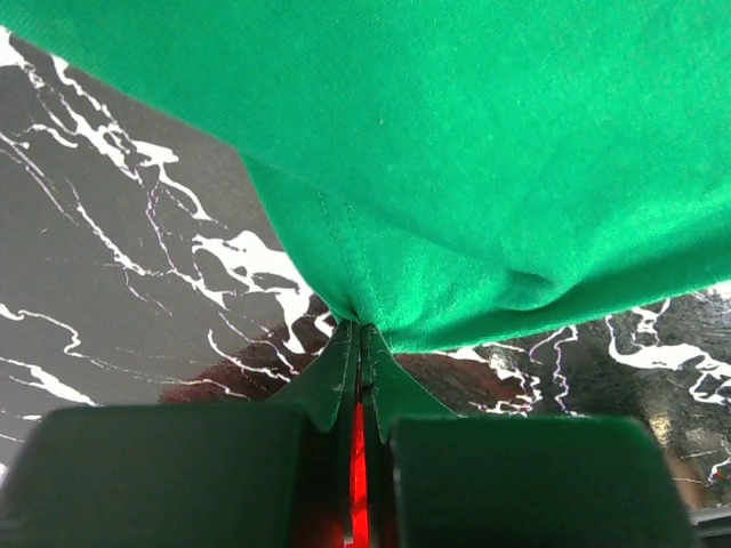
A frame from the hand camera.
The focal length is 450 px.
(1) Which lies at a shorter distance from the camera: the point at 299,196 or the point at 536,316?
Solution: the point at 299,196
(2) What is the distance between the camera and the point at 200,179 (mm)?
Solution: 114 millimeters
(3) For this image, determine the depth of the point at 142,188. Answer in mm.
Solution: 116 millimeters
